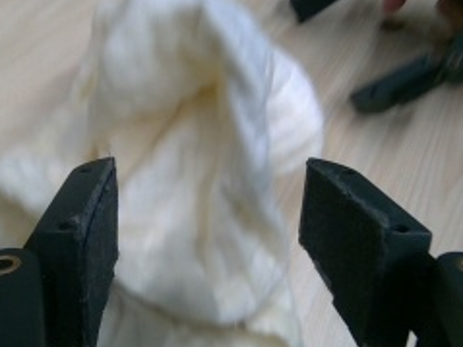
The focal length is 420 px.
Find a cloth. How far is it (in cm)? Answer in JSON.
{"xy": [200, 260], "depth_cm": 14.8}
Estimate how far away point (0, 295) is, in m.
0.060
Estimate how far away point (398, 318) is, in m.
0.074
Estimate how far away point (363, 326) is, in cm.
7.5
